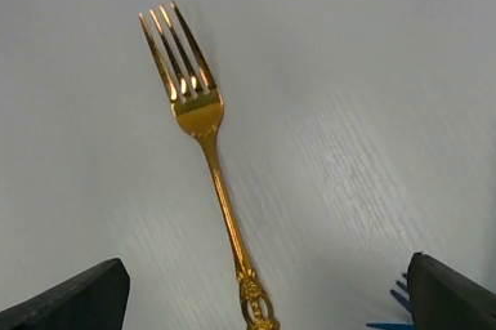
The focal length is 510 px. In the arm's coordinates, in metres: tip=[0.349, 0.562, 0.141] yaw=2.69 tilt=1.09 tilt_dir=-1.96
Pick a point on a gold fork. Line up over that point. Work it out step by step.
Gold fork: at (197, 106)
Where the gripper would land: (301, 283)
Offset right in the picture ≈ -0.052 m
Offset up in the picture ≈ 0.091 m
Picture right, in the arm's axes = (cos(yaw), sin(yaw)) = (cos(2.69), sin(2.69)) = (-0.900, 0.436)
Picture up, in the arm's axes = (-sin(yaw), cos(yaw)) = (-0.436, -0.900)
Move = offset right × picture right + offset up × picture up = -0.052 × (-0.900, 0.436) + 0.091 × (-0.436, -0.900) = (0.007, -0.105) m
New position = tip + move = (0.349, 0.562) + (0.007, -0.105) = (0.356, 0.457) m
Distance to move = √(0.007² + (-0.105)²) = 0.105 m
Lined up to begin with (within 0.02 m)? 0.105 ≥ 0.02, so no
